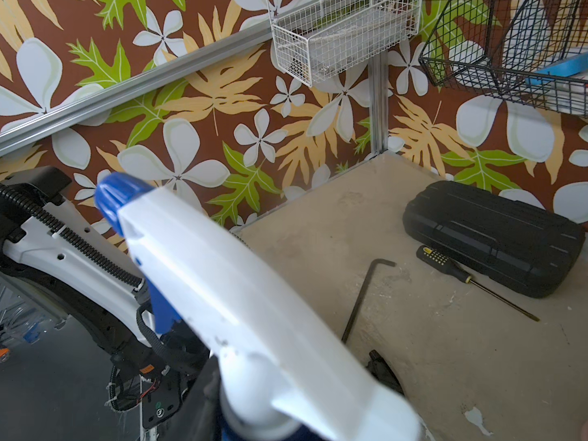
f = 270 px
viewer distance to the spot at column 566, row 300:
0.48 m
camera-to-spot at column 366, row 437 distance:
0.05 m
the spot at column 416, row 252-to-spot at column 293, row 144 depth gap:
0.20 m
the spot at column 529, row 41 range from camera:
0.47 m
sensor-to-spot at column 327, row 84 distance:
0.73 m
the spot at column 474, row 192 depth:
0.58 m
